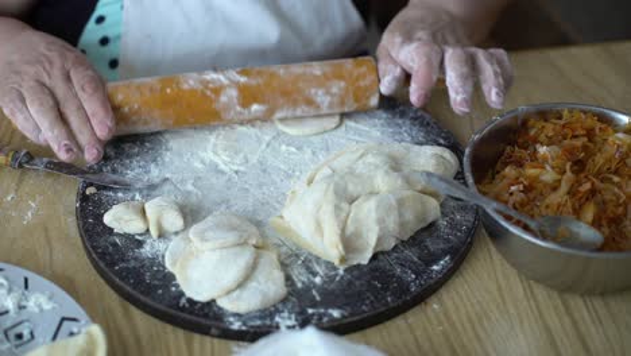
Looking through the camera, the point at (109, 297) is about 82.9 centimeters away.
Comparing the round dark board near (304, 301) and the flour dusted rolling pin near (246, 95), the smaller distance from the camera belongs to the round dark board.
In camera coordinates, the metal spoon has a depth of 81.7 centimeters.
Comparing the point at (229, 122) with the point at (202, 267), the object at greater depth is the point at (229, 122).
As far as I can tell, the point at (628, 301) is 83.7 centimeters from the camera.
